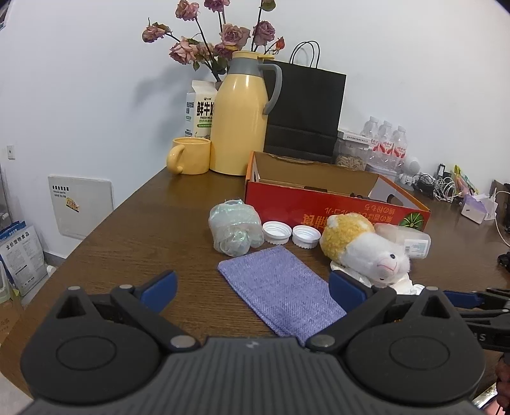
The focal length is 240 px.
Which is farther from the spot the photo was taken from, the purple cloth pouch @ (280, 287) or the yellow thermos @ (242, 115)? yellow thermos
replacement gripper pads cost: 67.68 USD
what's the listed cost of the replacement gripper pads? The replacement gripper pads cost 67.68 USD.
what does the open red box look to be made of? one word Cardboard
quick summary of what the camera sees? A brown table holds an open box, a yellow jug, a mug, a plush toy, a folded cloth and other clutter, with black gripper parts in the foreground.
